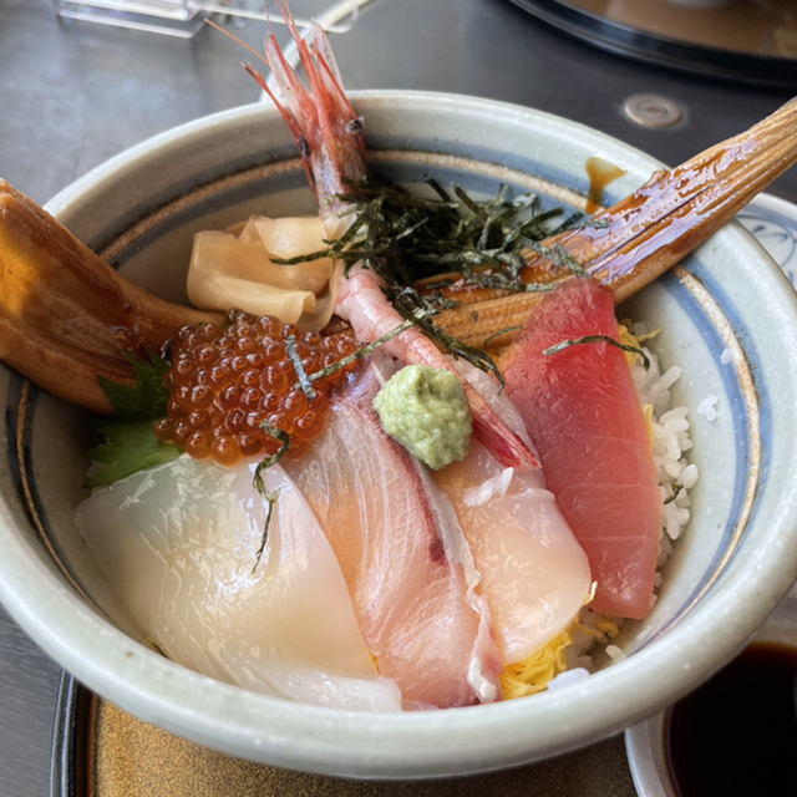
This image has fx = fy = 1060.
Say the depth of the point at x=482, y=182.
25.7 cm
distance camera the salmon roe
22.7 cm
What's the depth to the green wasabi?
20.9 cm
